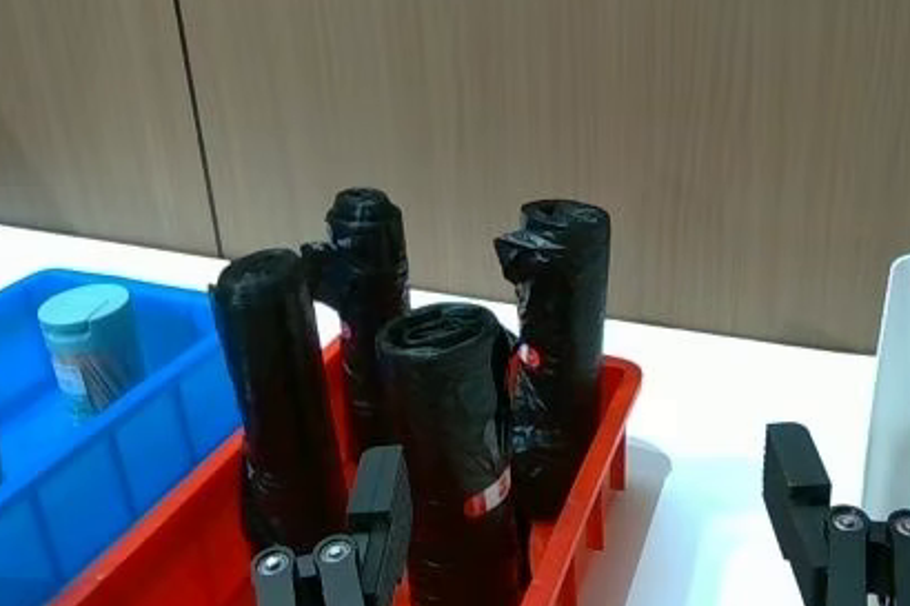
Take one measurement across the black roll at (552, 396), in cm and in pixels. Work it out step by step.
True size ≈ 16.5 cm
Edges: (552, 200), (552, 516)
Size in the image = 516 − 200 = 316 px
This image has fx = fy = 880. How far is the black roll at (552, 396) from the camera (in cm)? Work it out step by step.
Distance from the camera = focal length × true size / size in the image = 880 × 16.5 / 316 = 45.9 cm
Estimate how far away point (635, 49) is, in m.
0.589
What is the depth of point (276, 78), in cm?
68.2
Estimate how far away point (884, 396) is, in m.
0.430
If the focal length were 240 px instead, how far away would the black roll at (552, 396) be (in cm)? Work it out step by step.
Distance from the camera = focal length × true size / size in the image = 240 × 16.5 / 316 = 12.5 cm
